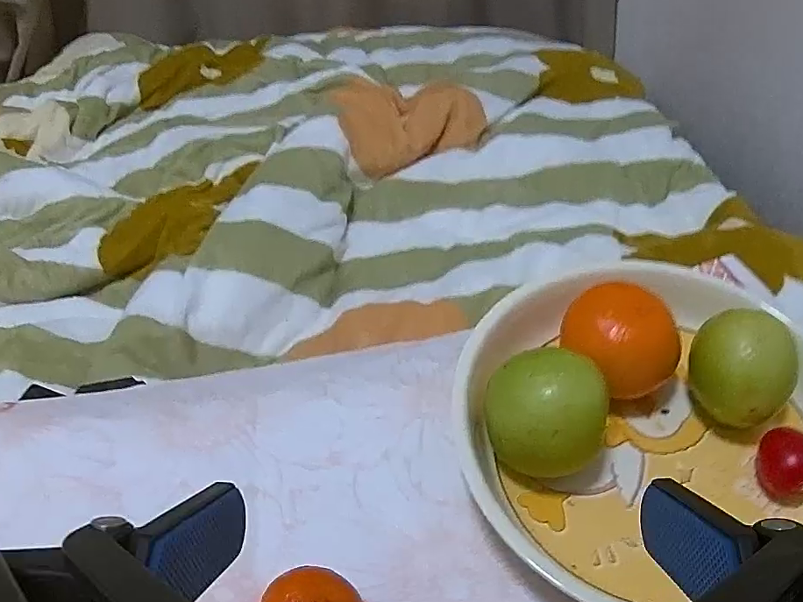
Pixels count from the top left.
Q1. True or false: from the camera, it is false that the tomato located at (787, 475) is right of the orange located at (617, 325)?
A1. False

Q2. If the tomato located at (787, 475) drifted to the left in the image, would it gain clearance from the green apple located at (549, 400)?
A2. No

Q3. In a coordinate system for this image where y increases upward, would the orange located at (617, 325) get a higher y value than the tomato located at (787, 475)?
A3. Yes

